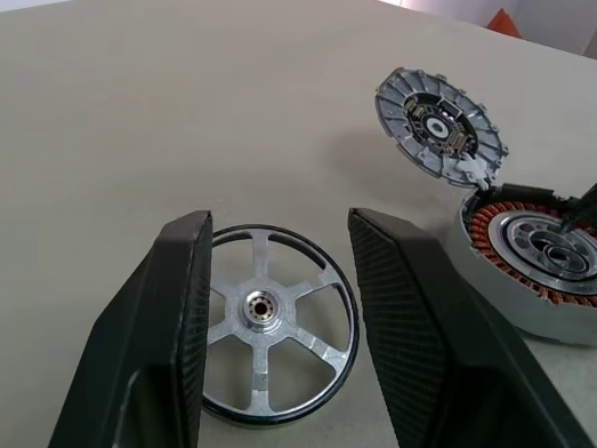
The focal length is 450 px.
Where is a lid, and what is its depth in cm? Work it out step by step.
Location: (443, 132)
Opposite edges: (384, 82), (497, 173)
Size in the image = √((497 - 384)² + (173 - 82)²) = 145 px
Real size ≈ 8.9 cm
Distance = focal length × real size / size in the image = 450 × 8.9 / 145 = 27.6 cm
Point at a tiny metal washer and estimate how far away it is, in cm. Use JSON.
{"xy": [260, 305], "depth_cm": 18.9}
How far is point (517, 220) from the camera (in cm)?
25.1
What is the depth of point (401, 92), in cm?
28.8
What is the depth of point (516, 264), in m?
0.226
